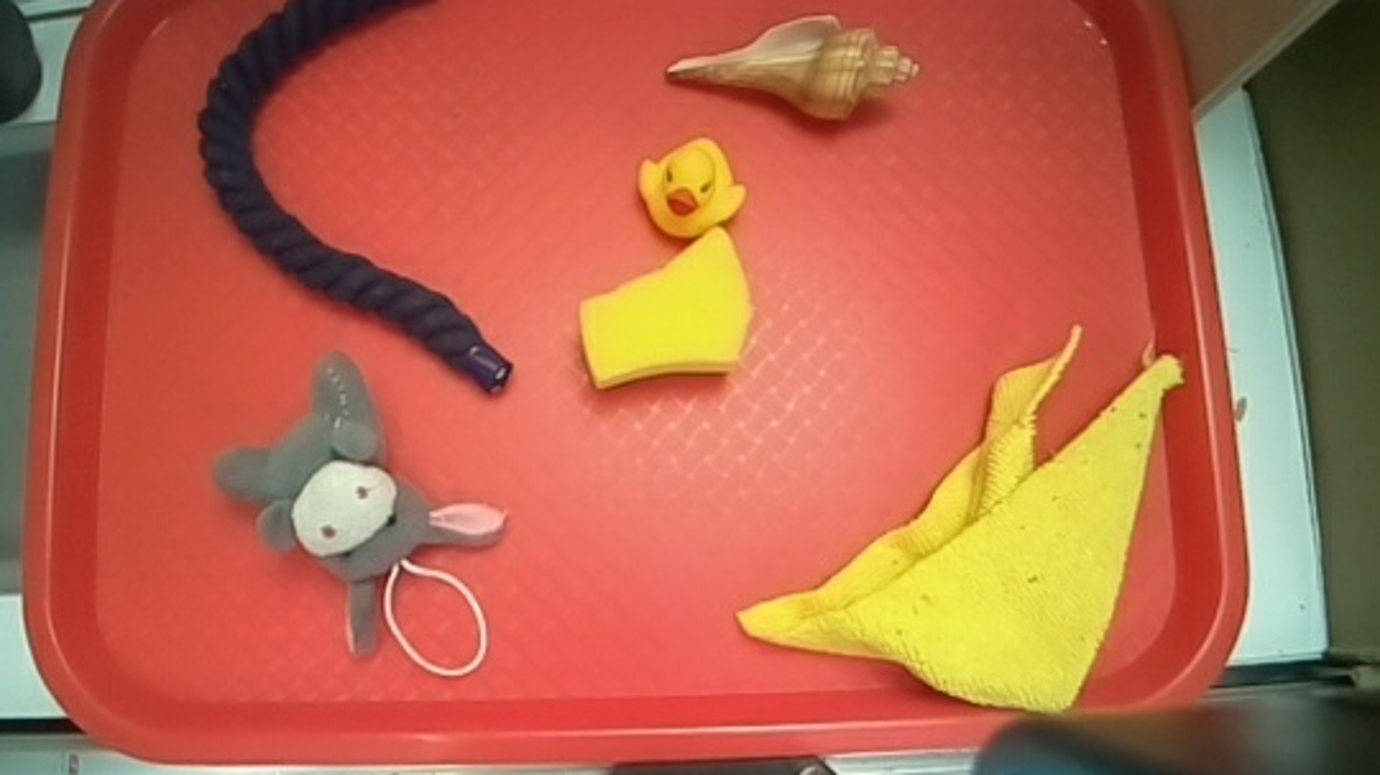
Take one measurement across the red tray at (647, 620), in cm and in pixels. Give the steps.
Actual size ≈ 40.4 cm
Edge pixels: (38, 348), (1216, 321)
Apparent size = √((1216 − 38)² + (348 − 321)²) = 1178 px
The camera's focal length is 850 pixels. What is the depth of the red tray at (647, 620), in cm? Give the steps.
Distance = focal length × actual size / apparent size = 850 × 40.4 / 1178 = 29.2 cm
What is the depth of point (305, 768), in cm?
27.5
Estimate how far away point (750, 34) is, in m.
0.298
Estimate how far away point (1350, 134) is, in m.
0.266
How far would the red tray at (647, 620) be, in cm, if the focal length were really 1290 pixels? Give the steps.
Distance = focal length × actual size / apparent size = 1290 × 40.4 / 1178 = 44.2 cm
